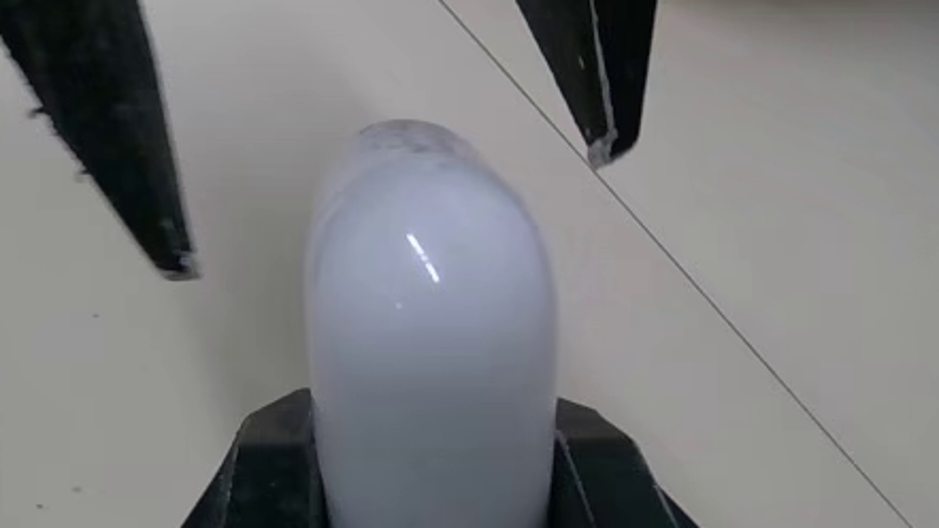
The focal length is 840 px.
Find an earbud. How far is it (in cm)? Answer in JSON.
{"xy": [431, 294], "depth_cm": 6.4}
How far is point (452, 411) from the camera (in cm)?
6.4
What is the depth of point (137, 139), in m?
0.076
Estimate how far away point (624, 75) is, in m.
0.082
